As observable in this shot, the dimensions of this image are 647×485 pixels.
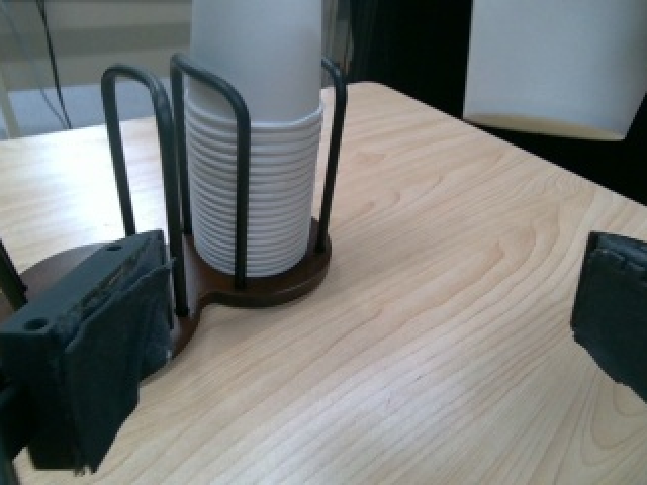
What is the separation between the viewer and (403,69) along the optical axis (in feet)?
4.762

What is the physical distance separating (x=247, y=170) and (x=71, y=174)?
8.93 inches

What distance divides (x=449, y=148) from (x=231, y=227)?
32.9cm

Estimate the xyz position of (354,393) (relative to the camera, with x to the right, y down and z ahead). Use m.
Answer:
(0.016, 0.079, 0.229)

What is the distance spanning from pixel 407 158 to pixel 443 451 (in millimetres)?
317

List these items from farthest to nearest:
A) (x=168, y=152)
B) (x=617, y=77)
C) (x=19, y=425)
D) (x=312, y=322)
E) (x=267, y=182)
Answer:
(x=312, y=322) → (x=267, y=182) → (x=168, y=152) → (x=617, y=77) → (x=19, y=425)

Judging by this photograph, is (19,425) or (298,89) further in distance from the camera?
(298,89)

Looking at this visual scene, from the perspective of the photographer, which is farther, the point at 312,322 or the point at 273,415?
the point at 312,322

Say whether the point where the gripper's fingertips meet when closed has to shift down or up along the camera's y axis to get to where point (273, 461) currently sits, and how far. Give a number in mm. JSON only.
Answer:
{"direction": "down", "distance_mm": 96}

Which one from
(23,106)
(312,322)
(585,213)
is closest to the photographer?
(312,322)

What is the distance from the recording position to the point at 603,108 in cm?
15.7

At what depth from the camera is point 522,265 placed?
0.335 metres

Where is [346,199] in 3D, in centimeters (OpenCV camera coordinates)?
(2.0, -3.8, 38.2)

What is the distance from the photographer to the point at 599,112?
15.7 cm

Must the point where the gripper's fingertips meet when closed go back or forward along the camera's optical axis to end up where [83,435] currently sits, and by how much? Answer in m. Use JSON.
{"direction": "back", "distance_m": 0.047}

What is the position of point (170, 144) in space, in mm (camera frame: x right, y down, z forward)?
(-65, -42, 187)

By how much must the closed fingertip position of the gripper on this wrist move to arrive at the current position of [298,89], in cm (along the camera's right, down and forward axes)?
(-2.3, -7.7, 10.5)

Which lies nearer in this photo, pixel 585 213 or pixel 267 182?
pixel 267 182

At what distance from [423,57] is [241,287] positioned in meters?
1.283

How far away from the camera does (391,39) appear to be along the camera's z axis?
4.814 ft

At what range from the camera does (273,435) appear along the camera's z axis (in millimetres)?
206

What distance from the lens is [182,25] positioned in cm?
148.1

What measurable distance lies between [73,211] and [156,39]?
1.356 m

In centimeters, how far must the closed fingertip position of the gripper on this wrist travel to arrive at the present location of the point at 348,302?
17.4

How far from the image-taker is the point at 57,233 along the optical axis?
0.995 feet

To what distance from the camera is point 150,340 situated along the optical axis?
0.268 feet

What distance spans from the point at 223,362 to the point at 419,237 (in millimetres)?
186
